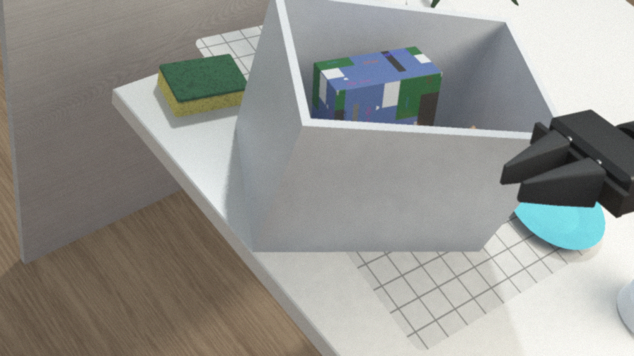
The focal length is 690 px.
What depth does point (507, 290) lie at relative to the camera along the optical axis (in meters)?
0.863

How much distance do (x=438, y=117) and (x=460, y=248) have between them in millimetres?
195

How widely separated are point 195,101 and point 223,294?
2.943ft

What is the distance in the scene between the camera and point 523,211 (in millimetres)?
942

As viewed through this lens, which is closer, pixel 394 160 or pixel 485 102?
pixel 394 160

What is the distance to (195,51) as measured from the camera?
1.439 meters

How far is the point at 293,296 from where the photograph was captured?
2.534 ft

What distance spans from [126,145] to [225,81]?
0.684 meters

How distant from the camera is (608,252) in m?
0.955

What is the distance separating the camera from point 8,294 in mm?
1537

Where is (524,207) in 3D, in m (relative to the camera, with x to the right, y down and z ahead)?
(0.289, 0.041, 0.955)

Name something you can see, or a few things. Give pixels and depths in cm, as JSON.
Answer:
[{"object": "sponge", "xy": [202, 84], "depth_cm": 88.9}, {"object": "box", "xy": [377, 88], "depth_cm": 74.5}]

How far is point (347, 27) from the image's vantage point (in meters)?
0.798

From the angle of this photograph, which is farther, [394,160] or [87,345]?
[87,345]

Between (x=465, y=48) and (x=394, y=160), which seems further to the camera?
(x=465, y=48)

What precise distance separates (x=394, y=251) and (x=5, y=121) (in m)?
1.362

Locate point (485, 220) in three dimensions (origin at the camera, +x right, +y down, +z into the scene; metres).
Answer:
(0.202, 0.051, 0.827)

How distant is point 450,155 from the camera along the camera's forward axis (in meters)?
0.707
